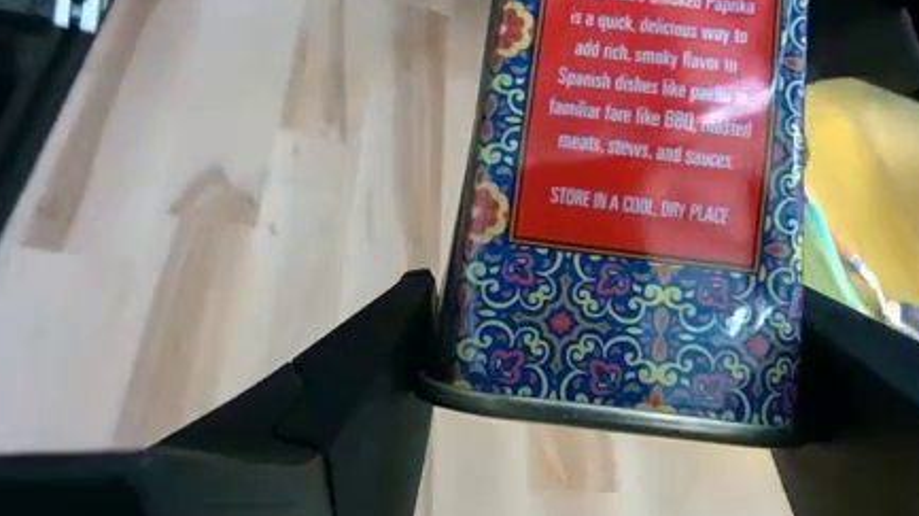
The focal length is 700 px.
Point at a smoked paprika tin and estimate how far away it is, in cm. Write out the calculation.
Location: (639, 132)
Opposite edges: (478, 106), (802, 130)
Apparent span = √((802 − 478)² + (130 − 106)²) = 325 px
True span ≈ 3.8 cm
Depth = focal length × true span ÷ apparent span = 700 × 3.8 ÷ 325 = 8.2 cm
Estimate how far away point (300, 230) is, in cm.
33.5
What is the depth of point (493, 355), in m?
0.076
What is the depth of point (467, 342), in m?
0.077
